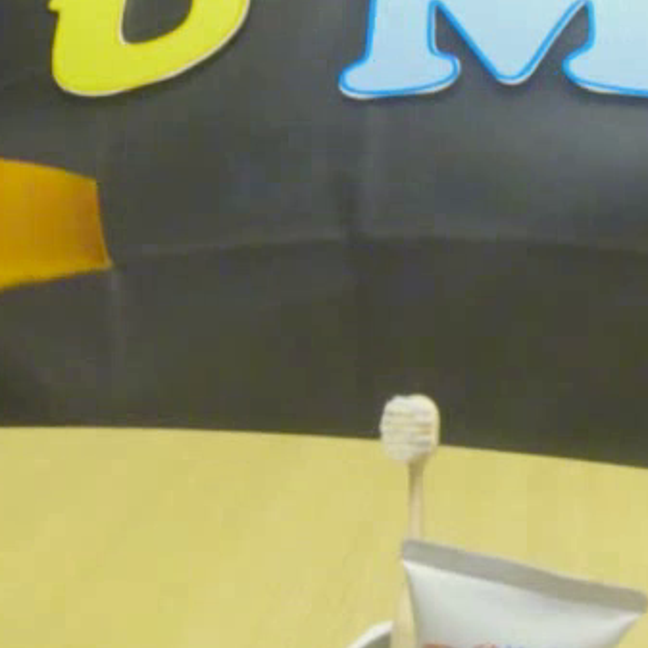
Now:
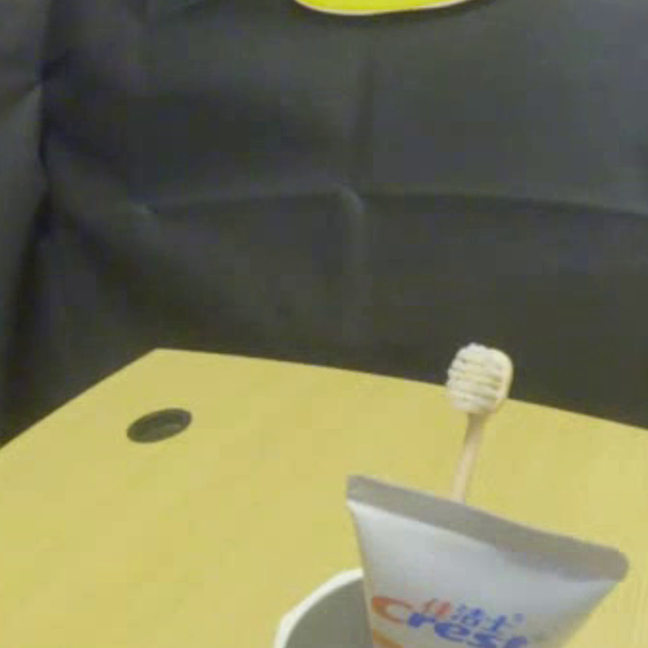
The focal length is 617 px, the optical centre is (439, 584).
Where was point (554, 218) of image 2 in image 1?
[262, 259]
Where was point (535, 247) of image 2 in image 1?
[250, 289]
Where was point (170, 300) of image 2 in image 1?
out of view
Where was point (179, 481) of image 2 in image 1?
out of view
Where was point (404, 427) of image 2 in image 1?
[132, 467]
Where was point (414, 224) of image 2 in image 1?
[153, 286]
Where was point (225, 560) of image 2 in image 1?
out of view
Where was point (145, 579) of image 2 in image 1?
out of view
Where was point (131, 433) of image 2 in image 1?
out of view
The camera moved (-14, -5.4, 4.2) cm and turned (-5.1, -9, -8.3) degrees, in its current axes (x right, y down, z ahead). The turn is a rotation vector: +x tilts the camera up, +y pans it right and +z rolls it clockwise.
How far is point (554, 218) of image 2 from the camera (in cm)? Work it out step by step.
Same point in image 1: (262, 259)
Lens distortion: too large to triangulate
Depth ≈ 44.9 cm
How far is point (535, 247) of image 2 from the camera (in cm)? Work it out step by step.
Same point in image 1: (250, 289)
Lens distortion: too large to triangulate
Depth ≈ 47.4 cm
